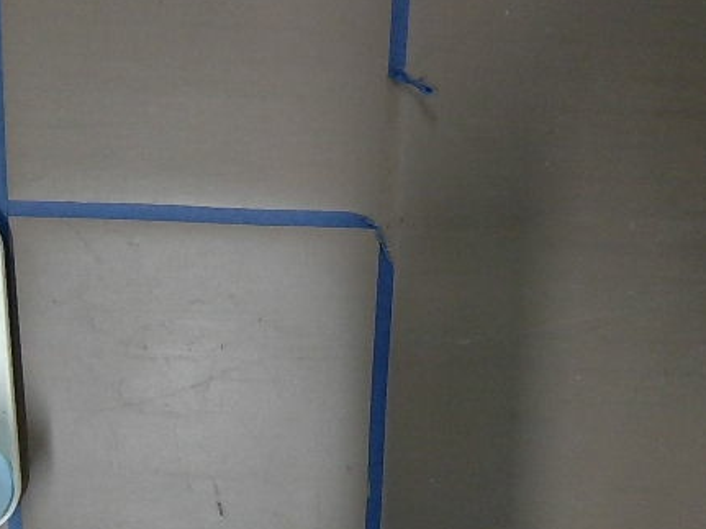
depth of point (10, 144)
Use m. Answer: Maybe 0.458 m.
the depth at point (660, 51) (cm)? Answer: About 46.1 cm from the camera.
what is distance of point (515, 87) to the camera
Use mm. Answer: I'd estimate 461 mm.
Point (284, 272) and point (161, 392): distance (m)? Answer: It comes to 0.112 m.
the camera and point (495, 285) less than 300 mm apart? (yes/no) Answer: no
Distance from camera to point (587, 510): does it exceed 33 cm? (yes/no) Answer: yes
